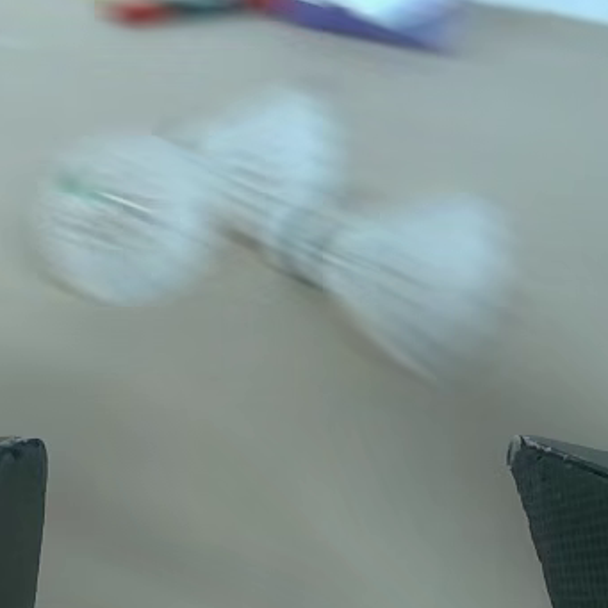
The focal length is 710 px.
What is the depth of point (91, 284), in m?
0.26
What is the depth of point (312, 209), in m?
0.29
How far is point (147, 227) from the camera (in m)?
0.26
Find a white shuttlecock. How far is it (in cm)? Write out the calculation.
Pixel: (127, 205)
Endpoints: (43, 219), (211, 219)
Size in pixels = 211 − 43 = 168 px
Real size ≈ 6.4 cm
Depth = focal length × real size ÷ size in pixels = 710 × 6.4 ÷ 168 = 27.0 cm
